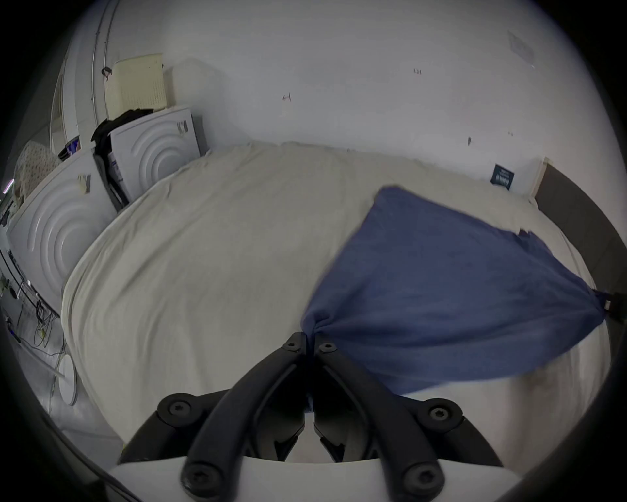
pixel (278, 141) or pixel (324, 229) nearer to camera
pixel (324, 229)

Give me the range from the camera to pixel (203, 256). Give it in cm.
32.6 centimeters

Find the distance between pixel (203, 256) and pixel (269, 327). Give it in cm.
21.1 centimeters

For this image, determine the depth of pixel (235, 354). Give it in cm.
19.7 centimeters

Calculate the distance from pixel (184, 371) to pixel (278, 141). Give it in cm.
96.4 centimeters

